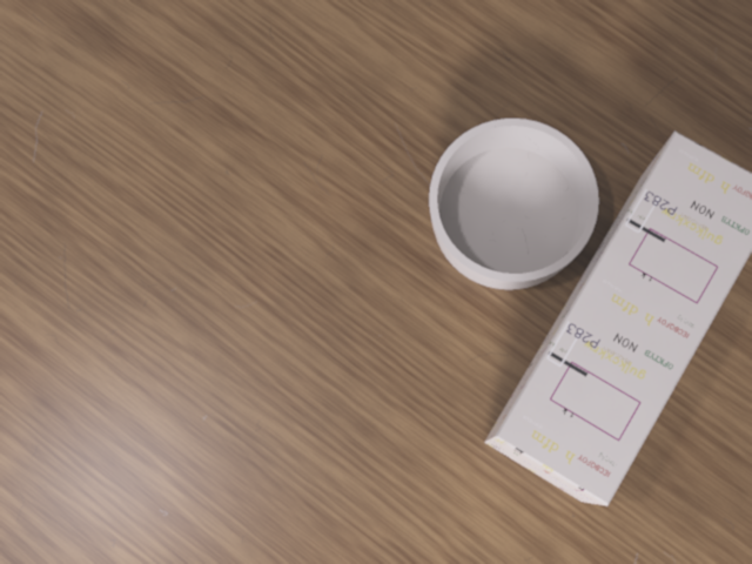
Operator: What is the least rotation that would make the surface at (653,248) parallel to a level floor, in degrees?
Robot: 0 degrees
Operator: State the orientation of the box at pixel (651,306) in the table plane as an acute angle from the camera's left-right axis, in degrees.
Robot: 58 degrees
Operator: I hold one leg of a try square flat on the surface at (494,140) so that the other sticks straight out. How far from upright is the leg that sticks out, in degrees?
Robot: 86 degrees
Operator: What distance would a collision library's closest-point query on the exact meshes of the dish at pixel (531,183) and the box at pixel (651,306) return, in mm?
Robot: 6 mm
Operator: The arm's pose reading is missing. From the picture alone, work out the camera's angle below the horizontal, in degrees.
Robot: 79 degrees
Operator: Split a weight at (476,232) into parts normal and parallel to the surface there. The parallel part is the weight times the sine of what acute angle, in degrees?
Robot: 0 degrees
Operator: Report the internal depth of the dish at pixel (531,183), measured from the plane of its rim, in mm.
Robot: 25 mm
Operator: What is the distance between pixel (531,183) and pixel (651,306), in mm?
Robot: 97 mm
